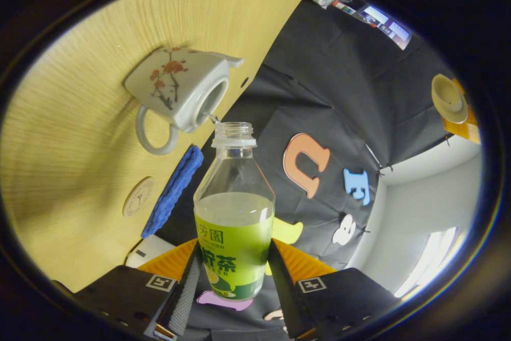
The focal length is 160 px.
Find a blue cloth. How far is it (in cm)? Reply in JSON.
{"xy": [193, 157], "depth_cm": 49.6}
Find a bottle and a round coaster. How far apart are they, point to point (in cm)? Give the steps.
Bottle: at (233, 195), depth ≈ 10.5 cm
Round coaster: at (141, 191), depth ≈ 26.6 cm
Difference in the image plane ≈ 18.3 cm
Depth difference = 26.6 − 10.5 = 16.1 cm
Total distance = √(difference in the image plane² + depth difference²) = √(18.3² + 16.1²) = 24.4 cm
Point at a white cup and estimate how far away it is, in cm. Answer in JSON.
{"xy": [177, 83], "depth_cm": 8.7}
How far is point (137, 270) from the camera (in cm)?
6.4
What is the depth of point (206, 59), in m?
0.089
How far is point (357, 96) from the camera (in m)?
0.737
